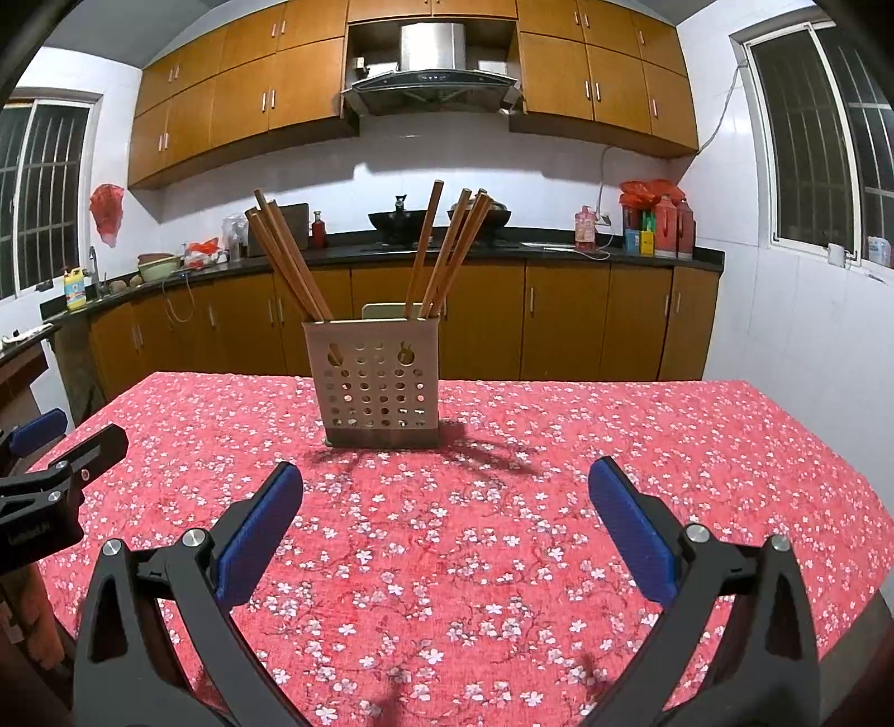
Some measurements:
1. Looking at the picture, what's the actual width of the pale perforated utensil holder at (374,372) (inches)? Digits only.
5.1
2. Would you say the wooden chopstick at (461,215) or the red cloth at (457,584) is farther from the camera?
wooden chopstick
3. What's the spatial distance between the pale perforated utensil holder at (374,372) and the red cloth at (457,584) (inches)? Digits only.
8.3
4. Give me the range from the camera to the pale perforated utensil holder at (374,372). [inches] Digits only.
13.2
